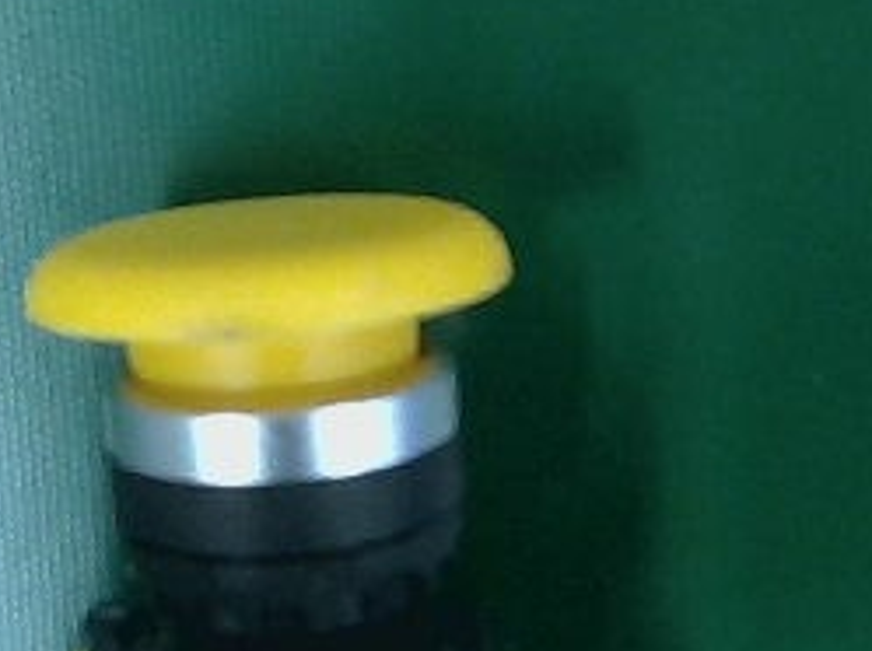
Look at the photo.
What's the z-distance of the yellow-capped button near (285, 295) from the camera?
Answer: Approximately 0.123m.
